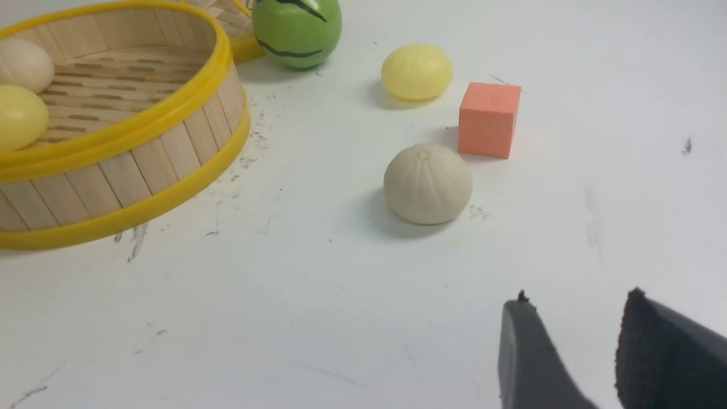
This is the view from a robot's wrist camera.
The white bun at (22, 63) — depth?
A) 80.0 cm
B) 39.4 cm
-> B) 39.4 cm
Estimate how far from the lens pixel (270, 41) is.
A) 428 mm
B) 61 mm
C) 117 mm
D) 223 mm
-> A) 428 mm
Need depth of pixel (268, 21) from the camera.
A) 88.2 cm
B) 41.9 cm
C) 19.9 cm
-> B) 41.9 cm
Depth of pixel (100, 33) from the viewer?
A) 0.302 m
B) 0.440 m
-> B) 0.440 m
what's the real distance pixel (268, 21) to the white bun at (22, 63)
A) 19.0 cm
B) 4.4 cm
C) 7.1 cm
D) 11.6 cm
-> A) 19.0 cm
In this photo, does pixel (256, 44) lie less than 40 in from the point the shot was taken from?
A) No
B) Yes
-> B) Yes
